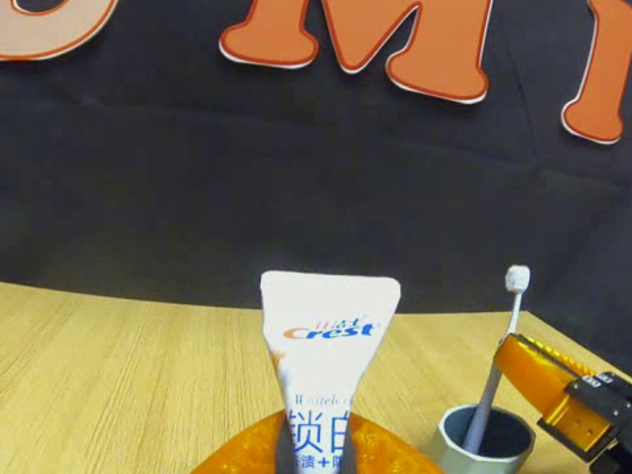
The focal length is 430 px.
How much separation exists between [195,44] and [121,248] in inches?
13.33

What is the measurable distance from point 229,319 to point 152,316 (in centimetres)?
12.0

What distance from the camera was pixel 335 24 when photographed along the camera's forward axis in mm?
465

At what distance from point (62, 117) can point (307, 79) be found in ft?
1.07

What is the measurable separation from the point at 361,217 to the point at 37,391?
507mm

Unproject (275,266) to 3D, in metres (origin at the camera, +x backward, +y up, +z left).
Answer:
(-0.633, -0.051, 0.061)

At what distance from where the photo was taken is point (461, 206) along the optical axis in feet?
2.10

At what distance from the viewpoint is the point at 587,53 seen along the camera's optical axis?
0.52 metres

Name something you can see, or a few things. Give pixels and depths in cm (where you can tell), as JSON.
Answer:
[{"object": "wooden tabletop", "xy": [25, 393], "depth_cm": 35.2}, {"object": "toothpaste", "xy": [325, 353], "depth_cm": 12.5}, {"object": "toothbrush", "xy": [481, 414]}]

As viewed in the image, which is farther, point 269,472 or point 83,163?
point 83,163

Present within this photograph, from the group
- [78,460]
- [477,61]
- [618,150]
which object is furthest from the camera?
[618,150]

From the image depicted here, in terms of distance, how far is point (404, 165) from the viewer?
58.7 centimetres

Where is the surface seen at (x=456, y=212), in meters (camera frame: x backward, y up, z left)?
(-0.643, 0.044, -0.223)

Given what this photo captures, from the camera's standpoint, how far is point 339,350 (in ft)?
0.41

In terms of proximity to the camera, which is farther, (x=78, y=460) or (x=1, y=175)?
(x=1, y=175)

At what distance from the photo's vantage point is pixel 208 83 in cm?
48.0

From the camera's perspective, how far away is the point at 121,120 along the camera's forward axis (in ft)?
1.57

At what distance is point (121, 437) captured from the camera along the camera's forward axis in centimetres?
33.8
